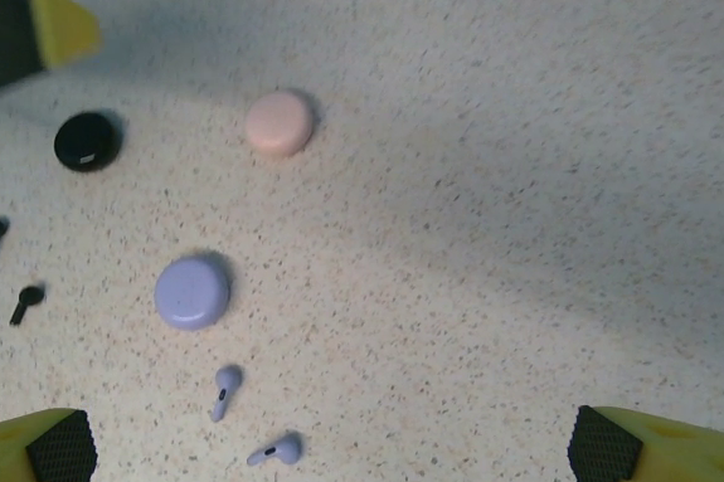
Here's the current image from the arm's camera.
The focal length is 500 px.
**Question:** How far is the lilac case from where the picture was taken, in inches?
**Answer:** roughly 12.5 inches

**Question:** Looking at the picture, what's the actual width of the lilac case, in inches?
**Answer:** roughly 2.0 inches

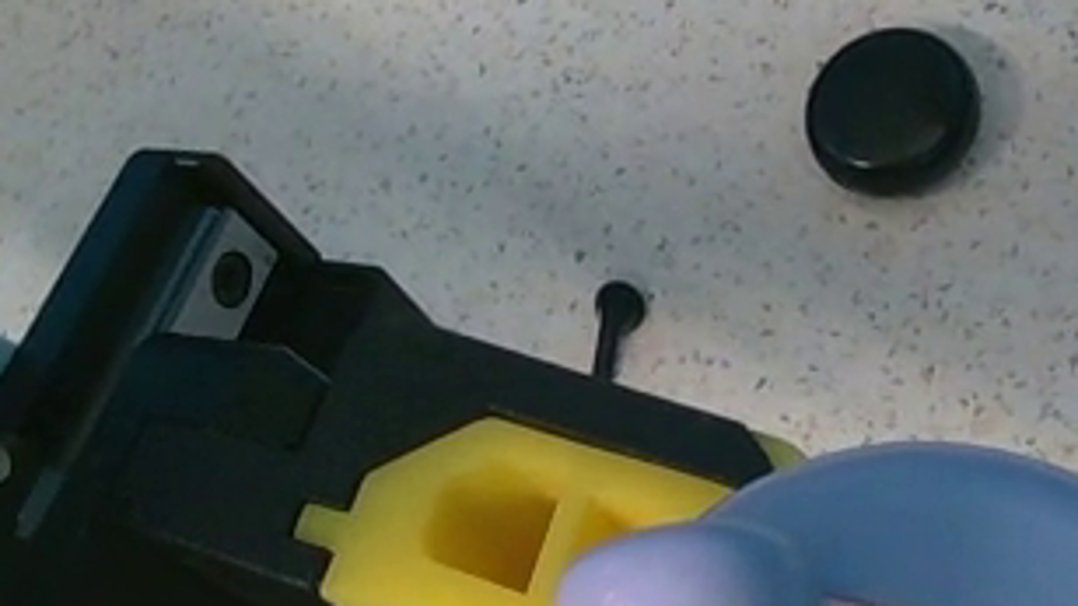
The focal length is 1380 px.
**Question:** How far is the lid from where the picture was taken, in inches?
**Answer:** roughly 3.7 inches

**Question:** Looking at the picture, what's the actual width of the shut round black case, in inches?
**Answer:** roughly 1.9 inches

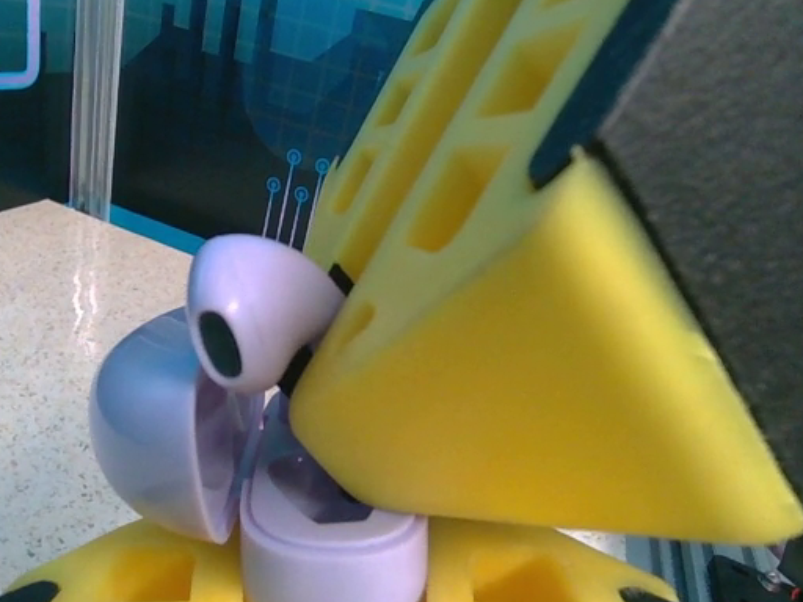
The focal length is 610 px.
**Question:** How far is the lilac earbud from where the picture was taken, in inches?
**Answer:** roughly 2.3 inches

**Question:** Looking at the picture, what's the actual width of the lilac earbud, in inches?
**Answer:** roughly 0.5 inches

